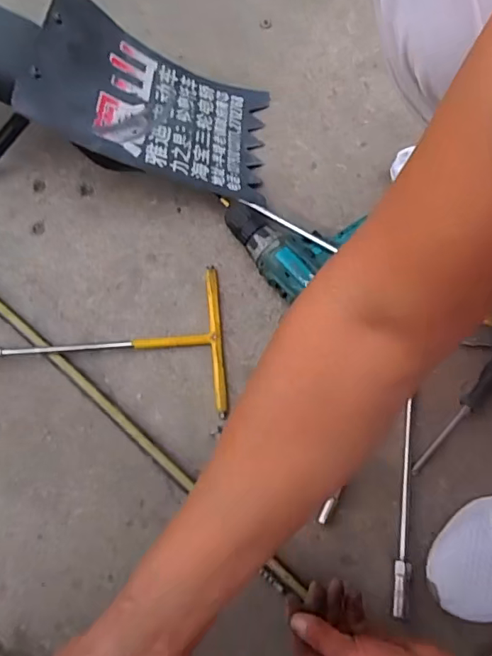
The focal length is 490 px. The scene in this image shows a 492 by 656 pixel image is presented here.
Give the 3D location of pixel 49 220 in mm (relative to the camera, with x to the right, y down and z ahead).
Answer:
(-251, -138, 621)

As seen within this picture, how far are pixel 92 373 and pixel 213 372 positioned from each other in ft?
0.45

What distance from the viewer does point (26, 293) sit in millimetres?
589

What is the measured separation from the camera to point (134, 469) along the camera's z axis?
0.54 metres

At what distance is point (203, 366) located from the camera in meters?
0.57

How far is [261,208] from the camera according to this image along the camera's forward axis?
0.59 meters

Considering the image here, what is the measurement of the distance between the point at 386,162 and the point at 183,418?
427 millimetres

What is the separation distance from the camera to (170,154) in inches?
22.68

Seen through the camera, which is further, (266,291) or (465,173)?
(266,291)

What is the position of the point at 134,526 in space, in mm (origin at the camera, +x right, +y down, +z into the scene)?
(-116, 206, 525)

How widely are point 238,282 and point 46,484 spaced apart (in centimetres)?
30.9

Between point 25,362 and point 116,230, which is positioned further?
point 116,230

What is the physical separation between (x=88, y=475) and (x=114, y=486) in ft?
0.10

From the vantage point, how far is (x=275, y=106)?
679 mm

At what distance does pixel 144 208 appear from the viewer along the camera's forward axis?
0.62 metres

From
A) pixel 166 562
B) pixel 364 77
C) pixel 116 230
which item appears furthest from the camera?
pixel 364 77

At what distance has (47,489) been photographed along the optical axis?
21.04 inches

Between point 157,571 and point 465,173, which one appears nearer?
point 465,173

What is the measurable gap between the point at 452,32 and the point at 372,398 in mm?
232

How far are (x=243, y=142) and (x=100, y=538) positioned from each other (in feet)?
1.66

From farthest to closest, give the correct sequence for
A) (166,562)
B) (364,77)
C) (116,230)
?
(364,77) → (116,230) → (166,562)

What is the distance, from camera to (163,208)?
2.061ft

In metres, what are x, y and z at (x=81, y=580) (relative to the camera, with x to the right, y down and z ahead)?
(-0.165, 0.253, 0.511)
